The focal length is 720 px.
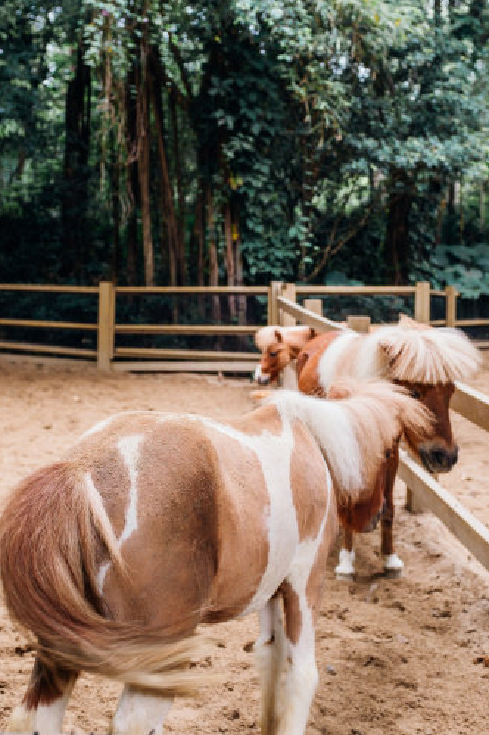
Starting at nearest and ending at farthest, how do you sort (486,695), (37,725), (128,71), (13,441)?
(37,725), (486,695), (13,441), (128,71)

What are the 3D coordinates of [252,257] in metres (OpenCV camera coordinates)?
(0.12, -1.64, 10.54)

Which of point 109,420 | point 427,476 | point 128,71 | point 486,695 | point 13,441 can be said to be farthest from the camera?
point 128,71

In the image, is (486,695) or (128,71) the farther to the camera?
(128,71)

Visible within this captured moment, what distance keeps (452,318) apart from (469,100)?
3390mm

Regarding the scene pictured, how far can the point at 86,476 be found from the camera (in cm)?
148

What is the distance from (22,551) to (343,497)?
103cm

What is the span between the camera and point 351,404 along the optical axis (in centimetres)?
222

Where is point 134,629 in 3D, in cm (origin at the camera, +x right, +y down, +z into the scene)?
(-21, 50, 138)

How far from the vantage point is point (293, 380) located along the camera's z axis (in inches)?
229

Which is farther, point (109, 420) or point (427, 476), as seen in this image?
point (427, 476)

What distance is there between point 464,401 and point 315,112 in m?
8.06

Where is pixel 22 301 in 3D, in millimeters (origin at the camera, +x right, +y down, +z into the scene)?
(-3337, -1001, 10810)

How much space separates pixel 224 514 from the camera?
5.34ft

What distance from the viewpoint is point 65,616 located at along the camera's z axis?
1310mm

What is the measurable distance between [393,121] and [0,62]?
5.73 meters

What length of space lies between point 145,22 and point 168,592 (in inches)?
347

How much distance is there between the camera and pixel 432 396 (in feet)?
10.8

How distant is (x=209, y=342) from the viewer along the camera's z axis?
10003mm

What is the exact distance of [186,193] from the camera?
1214 centimetres

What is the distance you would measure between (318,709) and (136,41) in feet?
29.7

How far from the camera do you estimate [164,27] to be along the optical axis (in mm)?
8908

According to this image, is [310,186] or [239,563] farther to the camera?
[310,186]
